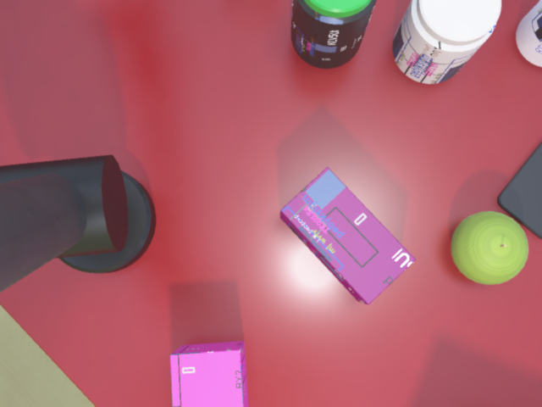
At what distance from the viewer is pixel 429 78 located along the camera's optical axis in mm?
657

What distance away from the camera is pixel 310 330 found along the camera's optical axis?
64.9 cm

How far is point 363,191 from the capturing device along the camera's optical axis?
66.6 centimetres

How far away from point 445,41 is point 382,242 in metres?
0.199

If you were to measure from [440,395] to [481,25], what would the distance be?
37.9 cm

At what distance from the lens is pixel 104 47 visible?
689 millimetres

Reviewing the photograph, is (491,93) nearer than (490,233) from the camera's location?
No

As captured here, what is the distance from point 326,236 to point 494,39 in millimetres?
315

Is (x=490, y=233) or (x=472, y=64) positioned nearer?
(x=490, y=233)

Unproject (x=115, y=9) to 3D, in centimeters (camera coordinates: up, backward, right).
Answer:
(22.4, -69.4, -18.0)

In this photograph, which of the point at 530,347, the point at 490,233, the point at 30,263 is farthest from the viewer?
the point at 530,347

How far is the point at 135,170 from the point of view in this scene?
0.672m

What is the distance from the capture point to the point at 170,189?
26.32 inches

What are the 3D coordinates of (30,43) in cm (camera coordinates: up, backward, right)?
(18.4, -69.0, -27.7)

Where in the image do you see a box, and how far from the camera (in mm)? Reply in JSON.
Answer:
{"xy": [345, 236], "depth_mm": 582}

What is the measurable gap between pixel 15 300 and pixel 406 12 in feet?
1.691

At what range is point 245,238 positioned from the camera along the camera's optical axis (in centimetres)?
66.1

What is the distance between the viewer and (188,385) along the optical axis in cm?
56.6
